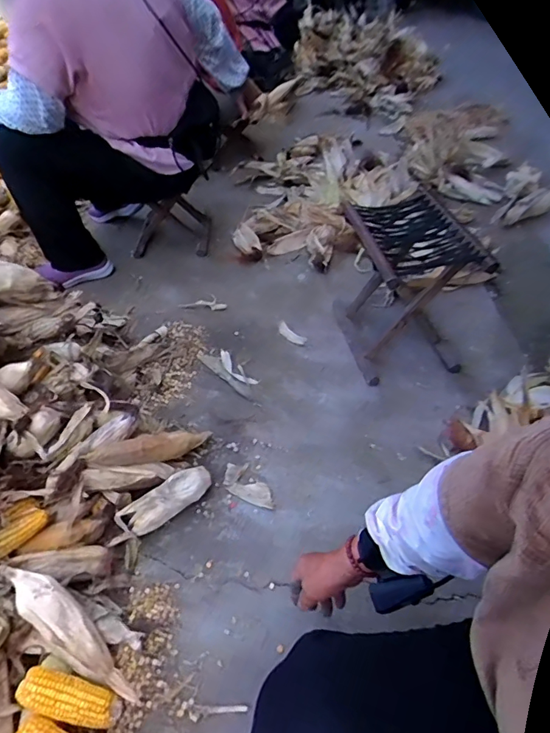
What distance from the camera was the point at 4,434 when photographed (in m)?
0.816

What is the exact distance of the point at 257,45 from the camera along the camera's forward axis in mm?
2035

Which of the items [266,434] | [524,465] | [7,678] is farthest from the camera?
[266,434]

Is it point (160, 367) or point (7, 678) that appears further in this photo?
point (160, 367)

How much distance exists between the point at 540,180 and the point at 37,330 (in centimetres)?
247.0

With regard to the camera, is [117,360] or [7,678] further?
[117,360]

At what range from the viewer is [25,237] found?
5.108ft

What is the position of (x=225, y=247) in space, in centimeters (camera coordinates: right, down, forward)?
(-17.1, -41.3, 160.0)

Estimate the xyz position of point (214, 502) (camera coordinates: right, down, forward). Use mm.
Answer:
(-123, 278, 942)

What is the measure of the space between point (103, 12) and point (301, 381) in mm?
915

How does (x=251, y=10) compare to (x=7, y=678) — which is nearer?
(x=7, y=678)

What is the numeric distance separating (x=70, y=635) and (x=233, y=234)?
1277mm

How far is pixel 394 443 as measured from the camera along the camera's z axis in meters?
1.049

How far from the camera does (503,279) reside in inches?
59.56

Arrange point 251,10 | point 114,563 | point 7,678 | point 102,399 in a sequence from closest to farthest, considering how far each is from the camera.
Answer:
point 7,678 < point 114,563 < point 102,399 < point 251,10

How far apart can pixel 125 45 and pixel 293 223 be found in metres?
0.754

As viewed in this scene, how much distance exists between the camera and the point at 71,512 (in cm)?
83.5

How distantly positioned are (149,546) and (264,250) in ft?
3.340

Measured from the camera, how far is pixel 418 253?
3.597 feet

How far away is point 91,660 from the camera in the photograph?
68.9 cm

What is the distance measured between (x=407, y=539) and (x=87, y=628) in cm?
51.8

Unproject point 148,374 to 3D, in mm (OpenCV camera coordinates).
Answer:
(-316, 19, 1160)

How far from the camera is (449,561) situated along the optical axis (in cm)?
50.5
